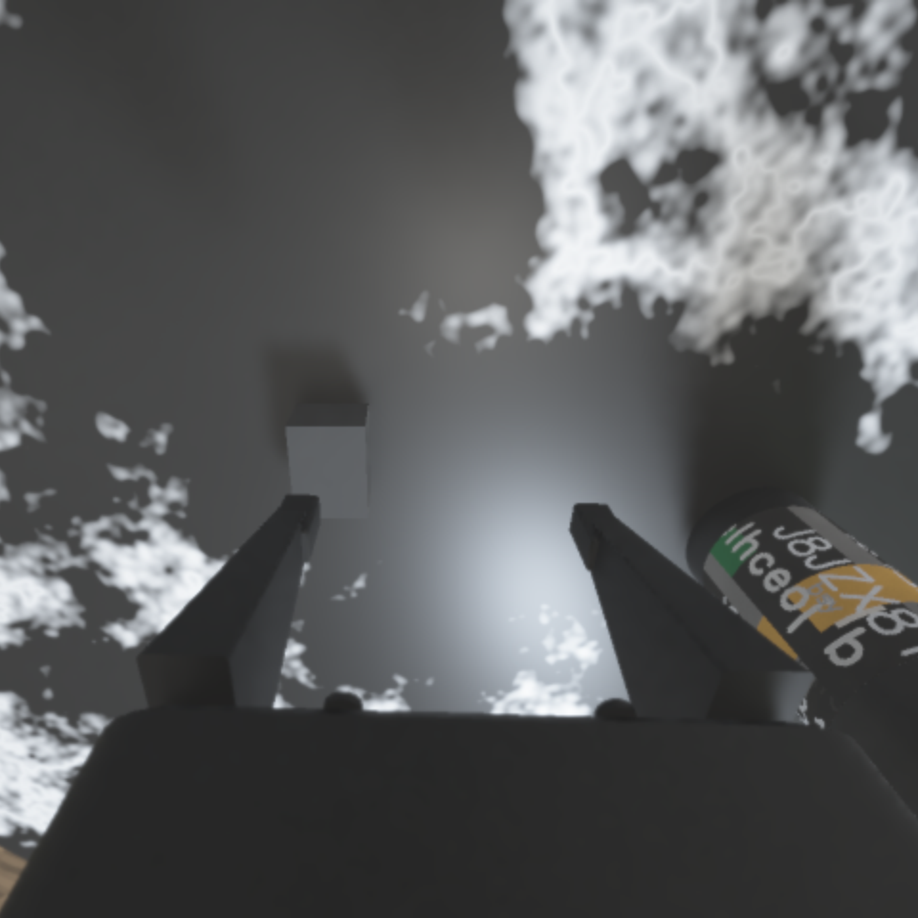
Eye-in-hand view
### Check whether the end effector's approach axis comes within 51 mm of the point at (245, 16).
no

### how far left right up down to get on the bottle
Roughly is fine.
114 mm right, then 41 mm down

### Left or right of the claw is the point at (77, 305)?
left

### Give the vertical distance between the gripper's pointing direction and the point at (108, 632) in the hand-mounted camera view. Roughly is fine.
105 mm down

